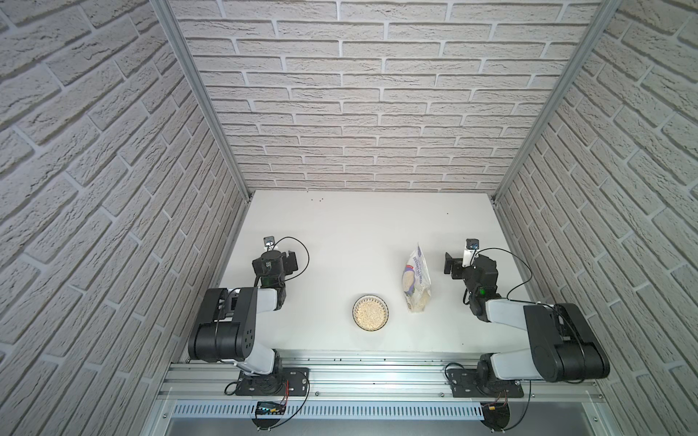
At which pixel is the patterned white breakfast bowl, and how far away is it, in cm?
(370, 312), 83.0 cm
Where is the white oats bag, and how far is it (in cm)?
(416, 280), 81.2 cm
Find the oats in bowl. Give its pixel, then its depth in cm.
(370, 313), 82.8 cm
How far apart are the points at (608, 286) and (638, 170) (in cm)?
30.9
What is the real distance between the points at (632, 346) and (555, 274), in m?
0.283
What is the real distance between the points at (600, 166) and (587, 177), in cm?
4.9
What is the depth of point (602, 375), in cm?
43.3
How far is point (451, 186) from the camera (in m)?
1.227
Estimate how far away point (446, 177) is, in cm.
118.5
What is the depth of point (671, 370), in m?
0.563
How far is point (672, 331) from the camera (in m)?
0.563
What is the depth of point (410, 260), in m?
0.850
